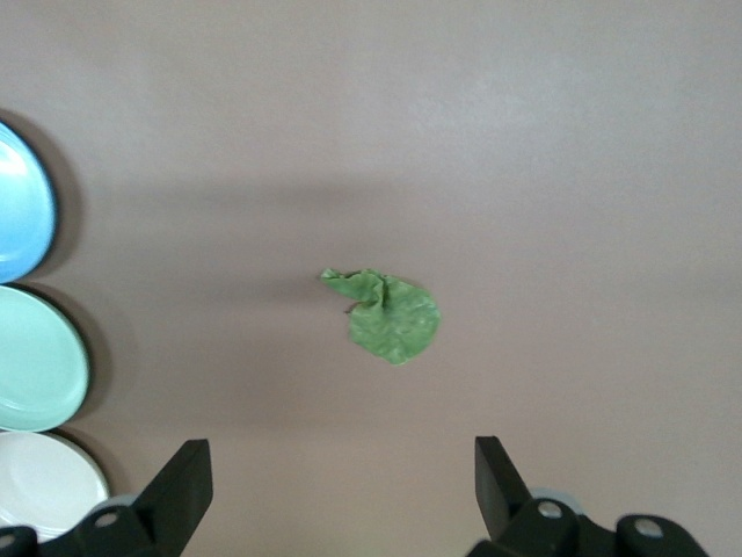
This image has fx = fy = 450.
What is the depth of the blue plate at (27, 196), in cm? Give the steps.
True size: about 14.4 cm
Edges: (27, 146), (27, 273)
Apparent size = 273 - 146 = 127 px
Distance = focal length * true size / apparent size = 450 * 14.4 / 127 = 51.0 cm
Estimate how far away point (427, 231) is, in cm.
49.1
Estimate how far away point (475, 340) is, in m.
0.522
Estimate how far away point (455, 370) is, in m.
0.535
